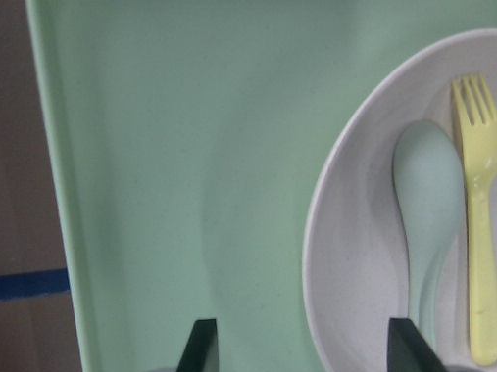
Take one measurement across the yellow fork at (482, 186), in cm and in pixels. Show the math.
Real size ≈ 15.6 cm
Edge pixels: (475, 76), (495, 360)
Size in the image = √((495 − 475)² + (360 − 76)²) = 285 px
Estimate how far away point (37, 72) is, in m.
0.17
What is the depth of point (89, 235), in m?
0.18
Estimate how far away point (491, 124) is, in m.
0.22
